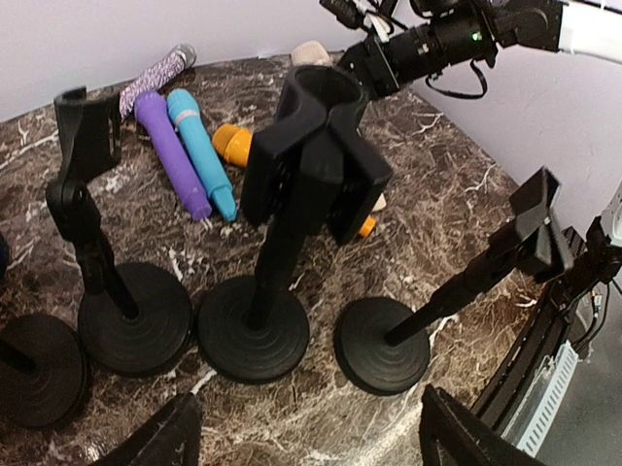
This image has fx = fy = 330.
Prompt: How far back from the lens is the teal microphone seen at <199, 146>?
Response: roughly 39.3 cm

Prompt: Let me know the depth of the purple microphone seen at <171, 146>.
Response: roughly 38.1 cm

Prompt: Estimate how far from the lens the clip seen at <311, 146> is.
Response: roughly 12.0 cm

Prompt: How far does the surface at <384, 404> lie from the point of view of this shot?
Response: roughly 29.5 cm

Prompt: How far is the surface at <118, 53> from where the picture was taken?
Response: roughly 46.4 cm

